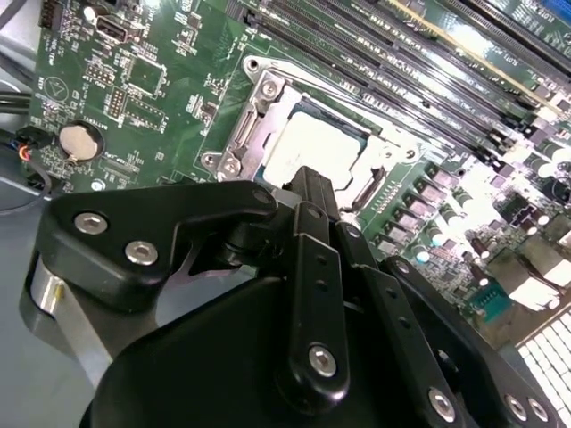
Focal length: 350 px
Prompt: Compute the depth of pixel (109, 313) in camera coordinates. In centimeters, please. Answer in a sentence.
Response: The camera is separated from pixel (109, 313) by 7.1 centimeters.

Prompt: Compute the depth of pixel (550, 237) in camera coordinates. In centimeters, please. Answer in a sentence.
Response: The camera is separated from pixel (550, 237) by 20.5 centimeters.

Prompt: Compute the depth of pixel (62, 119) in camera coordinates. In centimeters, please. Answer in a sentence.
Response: The camera is separated from pixel (62, 119) by 19.0 centimeters.

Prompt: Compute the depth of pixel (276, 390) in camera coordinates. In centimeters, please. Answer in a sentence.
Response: The camera is separated from pixel (276, 390) by 6.4 centimeters.

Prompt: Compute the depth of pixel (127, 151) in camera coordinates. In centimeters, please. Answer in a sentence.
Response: The camera is separated from pixel (127, 151) by 19.8 centimeters.

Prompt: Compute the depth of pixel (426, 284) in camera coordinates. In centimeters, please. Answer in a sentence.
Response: The camera is separated from pixel (426, 284) by 12.0 centimeters.

